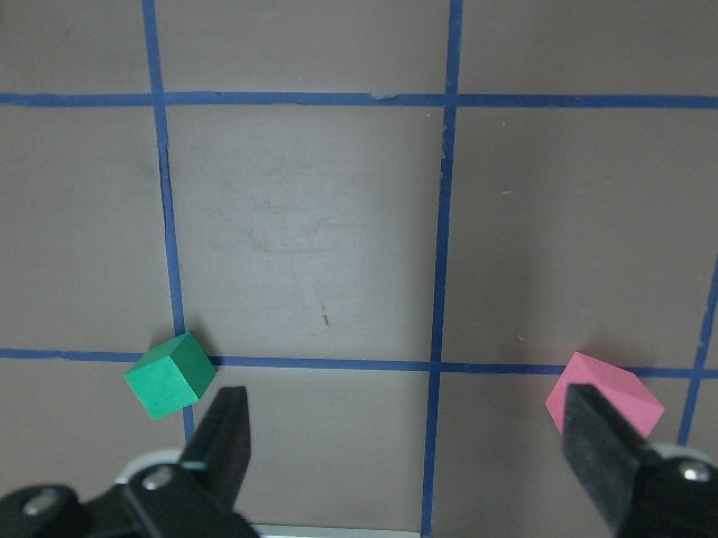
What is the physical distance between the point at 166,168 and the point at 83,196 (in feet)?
0.264

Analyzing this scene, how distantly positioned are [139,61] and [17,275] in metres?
0.230

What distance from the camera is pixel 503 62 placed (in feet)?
1.348

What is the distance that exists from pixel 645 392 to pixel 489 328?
13.8 cm

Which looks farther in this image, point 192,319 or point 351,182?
point 192,319

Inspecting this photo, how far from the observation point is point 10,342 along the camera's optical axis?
1.645 feet

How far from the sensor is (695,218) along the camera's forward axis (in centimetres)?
44.0

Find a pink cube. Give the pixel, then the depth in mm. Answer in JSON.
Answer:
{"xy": [619, 389], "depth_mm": 430}

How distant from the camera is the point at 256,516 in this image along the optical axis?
550mm

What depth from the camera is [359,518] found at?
1.786 ft

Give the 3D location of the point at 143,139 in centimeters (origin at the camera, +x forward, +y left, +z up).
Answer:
(44.0, 18.9, 10.8)

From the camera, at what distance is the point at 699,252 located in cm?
44.8

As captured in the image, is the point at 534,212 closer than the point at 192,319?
Yes

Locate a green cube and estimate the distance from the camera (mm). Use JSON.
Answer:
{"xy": [169, 374], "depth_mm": 445}

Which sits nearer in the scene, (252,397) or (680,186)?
(680,186)

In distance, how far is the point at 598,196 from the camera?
0.438 metres

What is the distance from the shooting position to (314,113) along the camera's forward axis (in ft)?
1.406

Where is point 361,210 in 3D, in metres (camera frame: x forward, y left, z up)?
(0.450, 0.005, 0.049)

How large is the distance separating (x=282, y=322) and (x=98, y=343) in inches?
7.05
